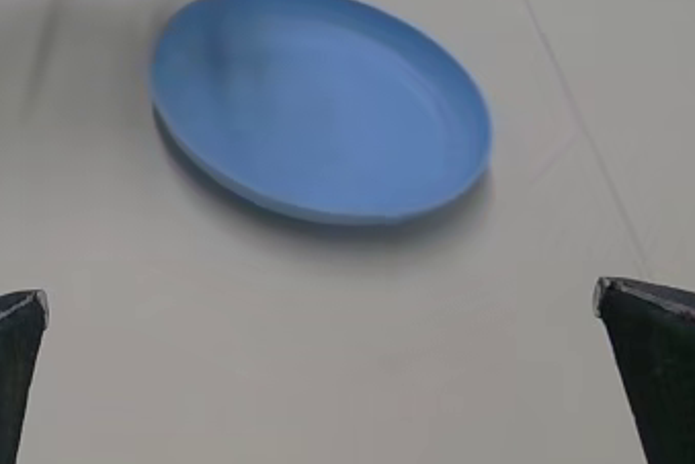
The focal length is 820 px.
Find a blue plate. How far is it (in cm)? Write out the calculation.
Location: (306, 99)
Edge pixels: (153, 72), (490, 144)
Span in pixels = √((490 - 153)² + (144 - 72)²) = 345 px
Actual span ≈ 17.6 cm
Distance from the camera = focal length × actual span / span in pixels = 820 × 17.6 / 345 = 41.8 cm
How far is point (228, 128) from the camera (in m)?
0.40
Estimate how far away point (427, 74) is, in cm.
46.3
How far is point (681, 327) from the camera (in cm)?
8.5
